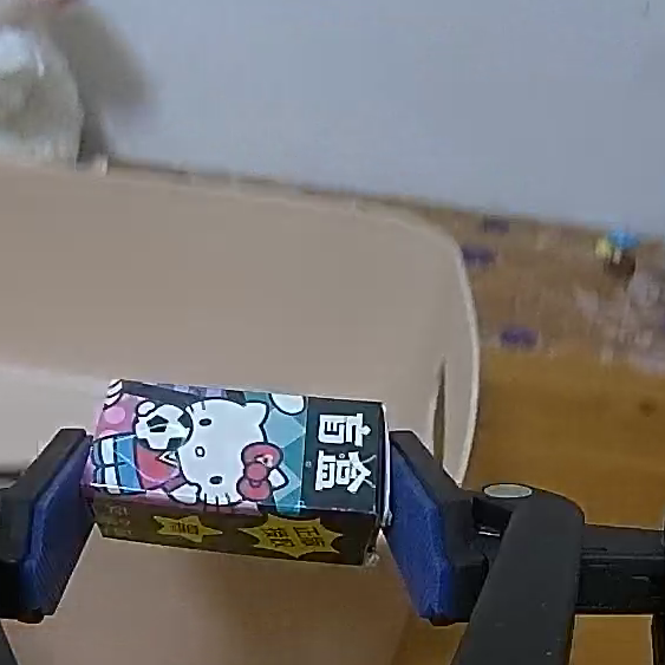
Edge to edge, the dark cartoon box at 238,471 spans 2.5 centimetres.
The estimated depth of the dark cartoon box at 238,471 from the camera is 12.5 centimetres.
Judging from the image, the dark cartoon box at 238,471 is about 4.3 centimetres long.
